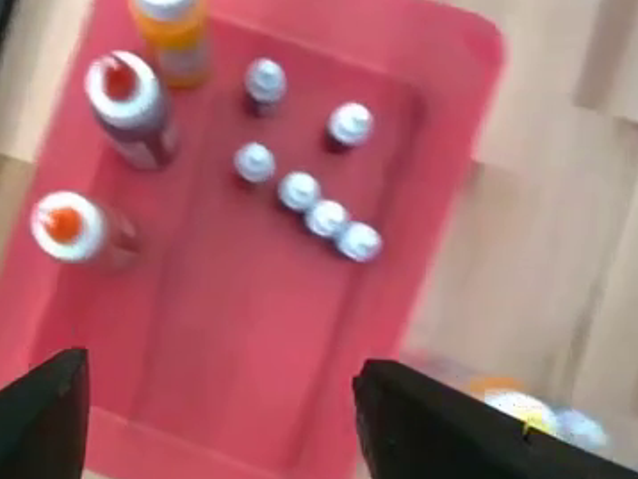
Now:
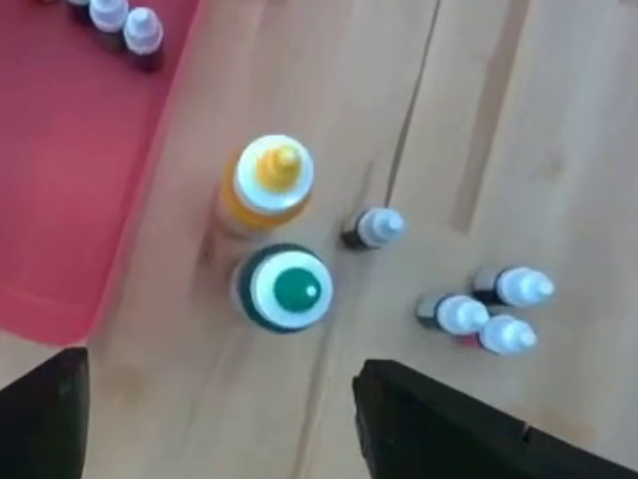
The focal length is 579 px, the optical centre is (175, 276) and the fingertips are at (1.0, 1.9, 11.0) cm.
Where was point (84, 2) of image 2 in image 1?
[304, 211]
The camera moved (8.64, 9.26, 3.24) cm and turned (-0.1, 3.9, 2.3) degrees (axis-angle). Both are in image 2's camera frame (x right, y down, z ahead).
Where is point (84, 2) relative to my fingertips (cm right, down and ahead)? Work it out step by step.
Match in image 1: (304, 211)
Lens distortion: small
Without the rotation = (304, 211) rotated by (0.1, -3.9, -2.3) degrees = (261, 207)
Disparity in y = 207 - 2 = 205 px
Pixels from centre = 207 - 276 = -69 px
Depth = (focal length * move down - pixels from centre * move ahead) / disparity = (579 * 9.26 - (-69) * 3.24) / 205 = (5361.54 - (-223.56)) / 205 = 5585.1 / 205 = 27.2 cm
Right of the camera = (x - centre x) * depth / focal length = (84 - 175) * 27.2 / 579 = -4.3 cm
Down from the camera = (y - centre y) * depth / focal length = (2 - 276) * 27.2 / 579 = -12.9 cm
Offset = (right, down, depth) - fingertips = (-4.3, -12.9, 27.2) - (1.0, 1.9, 11.0) = (-5.3, -14.8, 16.2) cm
Between the fingers? no
